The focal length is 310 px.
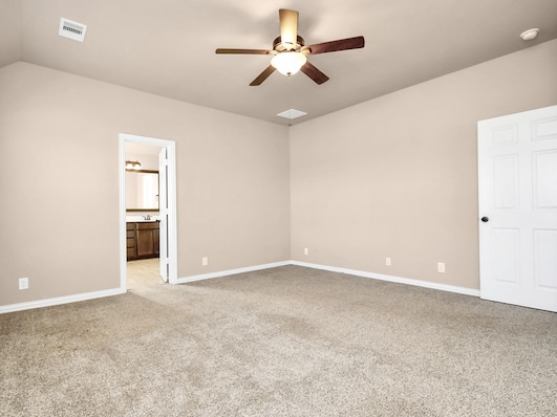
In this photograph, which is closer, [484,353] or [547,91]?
[484,353]

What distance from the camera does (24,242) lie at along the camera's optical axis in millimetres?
3289

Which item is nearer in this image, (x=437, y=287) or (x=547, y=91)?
(x=547, y=91)

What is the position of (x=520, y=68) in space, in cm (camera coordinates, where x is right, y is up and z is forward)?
(260, 151, 341)

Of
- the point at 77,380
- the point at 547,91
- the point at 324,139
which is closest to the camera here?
the point at 77,380

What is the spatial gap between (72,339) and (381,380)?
2428 mm

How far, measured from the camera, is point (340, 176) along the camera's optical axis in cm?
521

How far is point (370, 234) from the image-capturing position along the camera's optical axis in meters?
4.79

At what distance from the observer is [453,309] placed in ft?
10.7

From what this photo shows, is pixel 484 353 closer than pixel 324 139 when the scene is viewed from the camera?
Yes

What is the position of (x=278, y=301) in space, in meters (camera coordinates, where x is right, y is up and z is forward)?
(-0.01, -1.09, 3.63)

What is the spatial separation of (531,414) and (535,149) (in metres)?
2.68

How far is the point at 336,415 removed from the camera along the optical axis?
1614 mm

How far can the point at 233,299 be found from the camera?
3722 millimetres

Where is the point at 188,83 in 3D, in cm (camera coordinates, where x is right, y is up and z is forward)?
(-117, 162, 396)

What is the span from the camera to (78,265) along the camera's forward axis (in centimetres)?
364

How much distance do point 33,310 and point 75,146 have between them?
191 cm

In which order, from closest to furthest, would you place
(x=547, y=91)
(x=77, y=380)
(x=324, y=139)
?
(x=77, y=380)
(x=547, y=91)
(x=324, y=139)

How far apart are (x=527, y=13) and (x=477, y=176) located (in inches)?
64.6

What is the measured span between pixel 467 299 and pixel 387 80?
2832 mm

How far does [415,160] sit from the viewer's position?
4291 millimetres

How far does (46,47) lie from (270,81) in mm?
2417

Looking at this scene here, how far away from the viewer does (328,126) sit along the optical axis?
539cm
